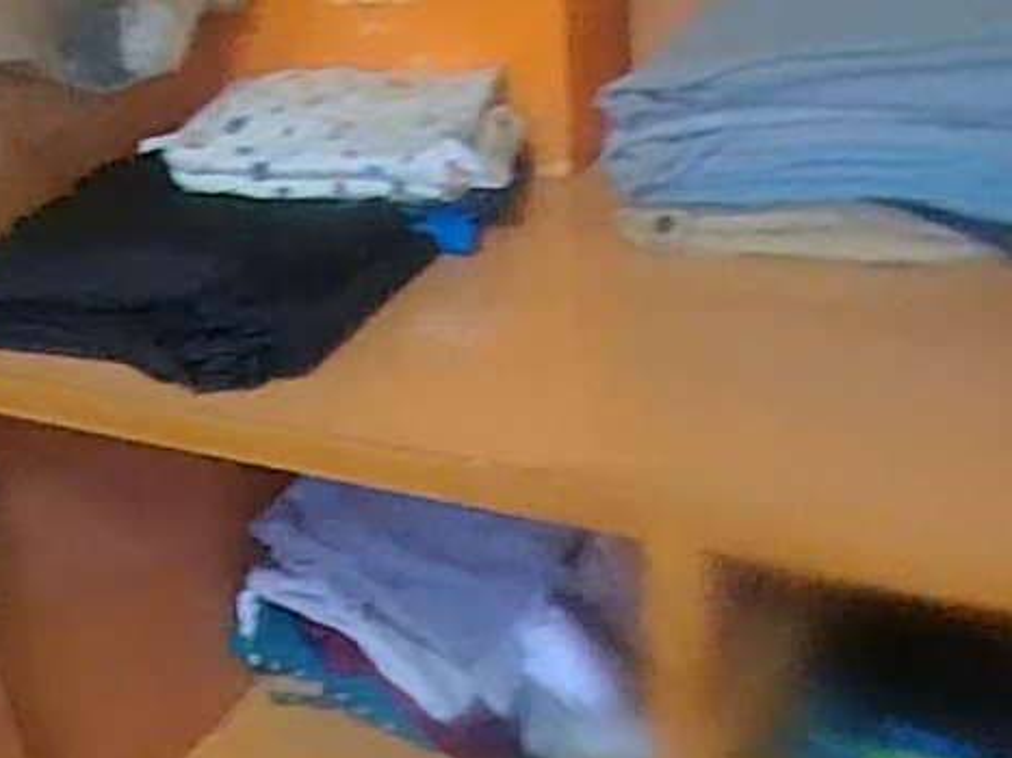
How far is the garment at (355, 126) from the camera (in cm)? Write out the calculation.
Edge pixels: (140, 142), (521, 150)
True span ≈ 28.3 cm
Apparent span = √((521 - 140)² + (150 - 142)²) = 381 px
Focal length ≈ 1320 px
Distance from the camera = focal length × true span / apparent span = 1320 × 28.3 / 381 = 98.0 cm
